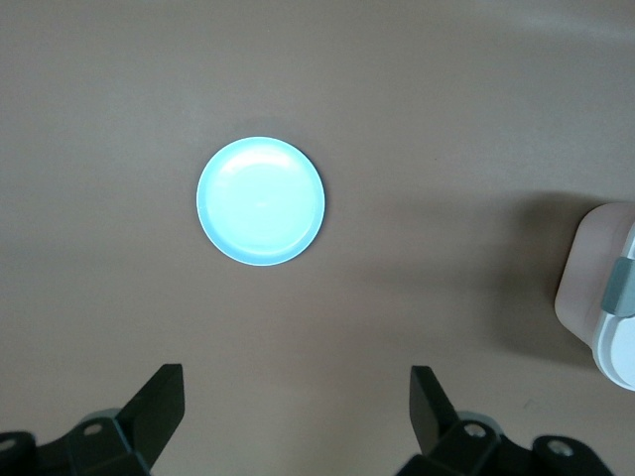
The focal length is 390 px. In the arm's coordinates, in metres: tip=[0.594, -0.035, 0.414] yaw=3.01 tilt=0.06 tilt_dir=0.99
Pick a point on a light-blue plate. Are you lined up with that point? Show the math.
Light-blue plate: at (261, 190)
Spot straight below the gripper: (321, 244)
Gap right in the picture ≈ -0.086 m
Gap up in the picture ≈ 0.080 m
Picture right, in the arm's axes = (cos(yaw), sin(yaw)) = (cos(3.01), sin(3.01)) = (-0.991, 0.131)
Picture up, in the arm's axes = (-sin(yaw), cos(yaw)) = (-0.131, -0.991)
Move = gap right × picture right + gap up × picture up = -0.086 × (-0.991, 0.131) + 0.080 × (-0.131, -0.991) = (0.075, -0.091) m
New position = tip + move = (0.594, -0.035) + (0.075, -0.091) = (0.669, -0.126) m
Distance to move = √(0.075² + (-0.091)²) = 0.118 m
Lined up (within 0.02 m)? 0.118 ≥ 0.02, so no
